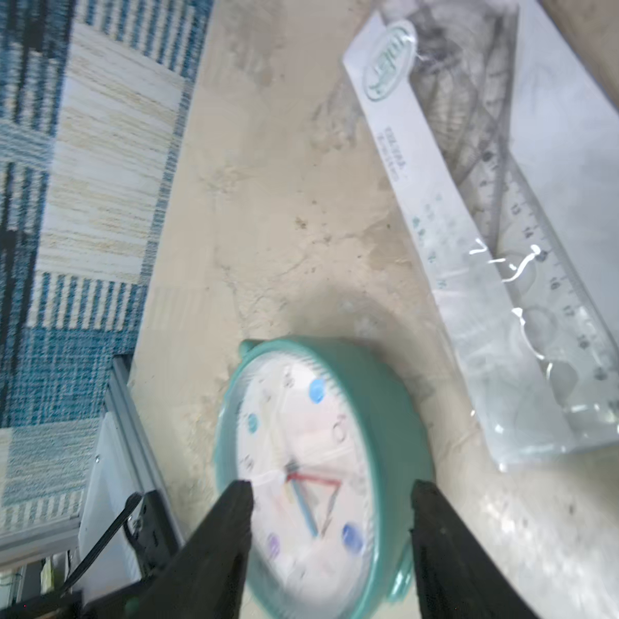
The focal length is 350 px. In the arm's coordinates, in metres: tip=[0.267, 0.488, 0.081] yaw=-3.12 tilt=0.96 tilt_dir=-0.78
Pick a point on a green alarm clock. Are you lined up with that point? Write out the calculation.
Green alarm clock: at (321, 433)
Going straight down, the gripper lands at: (447, 462)
Gap right in the image ≈ -0.050 m
Gap up in the image ≈ 0.007 m
Image right, in the arm's axes = (cos(yaw), sin(yaw)) = (cos(-3.12), sin(-3.12)) = (-1.000, -0.022)
Image up, in the arm's axes = (-sin(yaw), cos(yaw)) = (0.022, -1.000)
Move = gap right × image right + gap up × image up = -0.050 × (-1.000, -0.022) + 0.007 × (0.022, -1.000) = (0.050, -0.006) m
New position = tip + move = (0.267, 0.488) + (0.050, -0.006) = (0.317, 0.482) m
Length of the move = √(0.050² + (-0.006)²) = 0.050 m
Lined up (within 0.02 m)? 0.050 ≥ 0.02, so no
